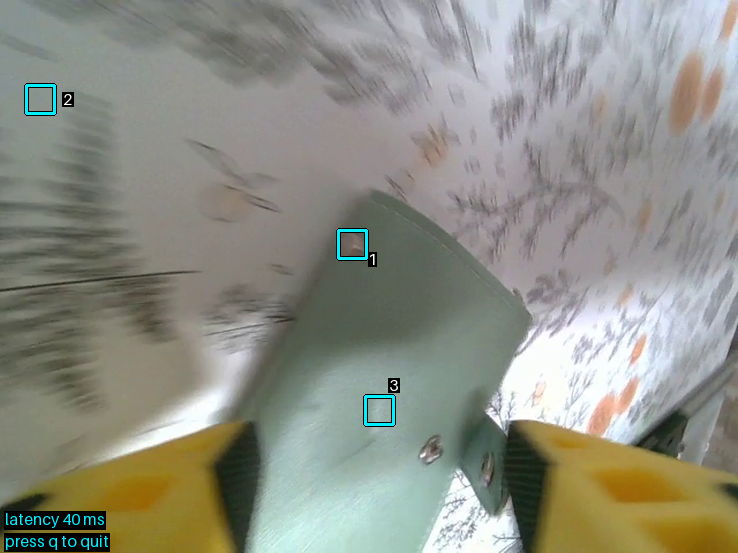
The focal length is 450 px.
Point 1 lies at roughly 12 centimetres from the camera.
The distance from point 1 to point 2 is 7 centimetres.
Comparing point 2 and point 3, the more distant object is point 3.
